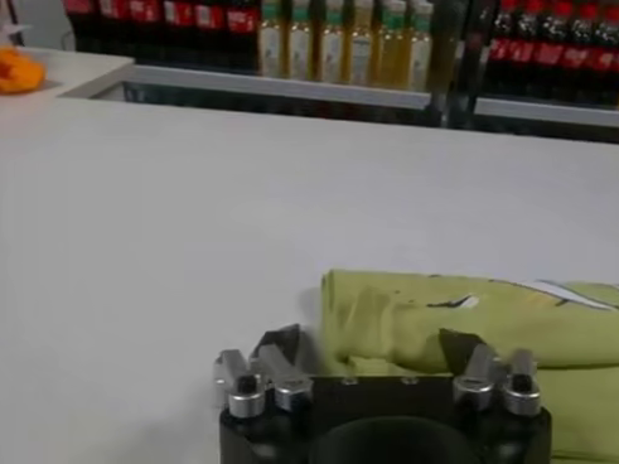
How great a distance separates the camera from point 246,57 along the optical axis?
1.03 metres

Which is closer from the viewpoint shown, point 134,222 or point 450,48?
point 134,222

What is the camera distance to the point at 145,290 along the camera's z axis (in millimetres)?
266

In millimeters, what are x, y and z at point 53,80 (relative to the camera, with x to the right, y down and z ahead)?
(-377, -224, 650)

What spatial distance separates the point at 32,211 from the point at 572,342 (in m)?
0.39

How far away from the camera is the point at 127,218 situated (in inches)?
13.09

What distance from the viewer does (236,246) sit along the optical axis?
31.1 centimetres

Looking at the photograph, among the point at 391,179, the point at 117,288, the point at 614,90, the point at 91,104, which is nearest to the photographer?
the point at 117,288

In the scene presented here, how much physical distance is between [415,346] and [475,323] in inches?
1.92

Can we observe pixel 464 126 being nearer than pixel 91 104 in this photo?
No

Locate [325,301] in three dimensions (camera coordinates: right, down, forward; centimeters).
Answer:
(1.0, 4.3, 25.3)

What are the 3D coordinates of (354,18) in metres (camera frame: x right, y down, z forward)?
(0.108, -0.503, 0.978)

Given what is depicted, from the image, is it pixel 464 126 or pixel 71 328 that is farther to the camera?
pixel 464 126

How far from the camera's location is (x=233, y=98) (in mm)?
1229

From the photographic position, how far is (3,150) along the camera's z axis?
0.42m

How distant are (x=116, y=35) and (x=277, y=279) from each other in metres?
0.97

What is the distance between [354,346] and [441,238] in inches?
5.88

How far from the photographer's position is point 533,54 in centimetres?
99.6

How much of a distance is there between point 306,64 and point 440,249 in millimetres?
820

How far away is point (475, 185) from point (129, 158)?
35.3cm

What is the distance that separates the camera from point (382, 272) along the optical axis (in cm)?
27.0

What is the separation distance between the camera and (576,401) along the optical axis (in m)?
0.20

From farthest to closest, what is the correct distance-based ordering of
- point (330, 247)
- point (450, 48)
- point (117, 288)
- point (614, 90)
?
1. point (614, 90)
2. point (450, 48)
3. point (330, 247)
4. point (117, 288)
